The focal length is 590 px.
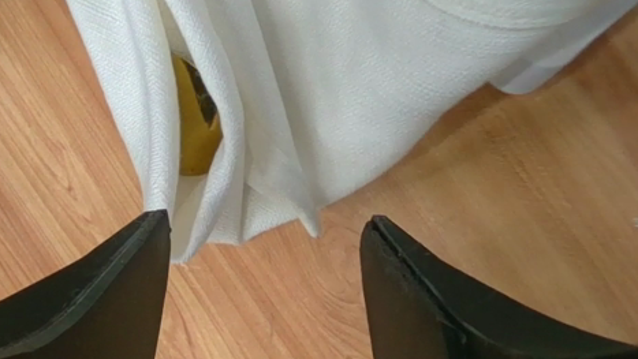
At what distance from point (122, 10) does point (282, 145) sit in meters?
0.07

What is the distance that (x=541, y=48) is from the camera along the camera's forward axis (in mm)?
143

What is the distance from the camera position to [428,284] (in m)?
0.10

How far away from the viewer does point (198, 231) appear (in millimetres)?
180

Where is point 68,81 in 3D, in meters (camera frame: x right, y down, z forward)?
(-0.100, -0.039, 0.224)

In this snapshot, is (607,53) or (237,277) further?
(237,277)

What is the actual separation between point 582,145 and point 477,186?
3.2 cm

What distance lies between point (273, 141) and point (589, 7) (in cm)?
9.5

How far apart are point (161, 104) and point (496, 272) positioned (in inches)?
4.65

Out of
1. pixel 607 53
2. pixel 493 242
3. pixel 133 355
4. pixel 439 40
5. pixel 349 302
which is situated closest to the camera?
pixel 133 355

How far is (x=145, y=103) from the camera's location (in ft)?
0.58

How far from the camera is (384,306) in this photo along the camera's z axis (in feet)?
0.39

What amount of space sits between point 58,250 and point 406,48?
0.599ft

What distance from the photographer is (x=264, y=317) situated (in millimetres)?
227

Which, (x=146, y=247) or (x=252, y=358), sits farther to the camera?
(x=252, y=358)

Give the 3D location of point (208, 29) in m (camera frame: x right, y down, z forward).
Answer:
(-0.033, -0.044, 0.168)

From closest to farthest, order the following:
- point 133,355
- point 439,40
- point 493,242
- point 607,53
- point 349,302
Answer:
1. point 133,355
2. point 439,40
3. point 607,53
4. point 493,242
5. point 349,302

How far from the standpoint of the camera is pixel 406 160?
19.4 cm

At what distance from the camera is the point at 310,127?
18.4 cm

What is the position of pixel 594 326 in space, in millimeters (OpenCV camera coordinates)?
(84, 45, 191)

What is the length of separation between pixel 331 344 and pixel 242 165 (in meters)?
0.08

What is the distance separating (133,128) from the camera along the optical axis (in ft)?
0.61

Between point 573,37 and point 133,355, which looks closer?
point 133,355
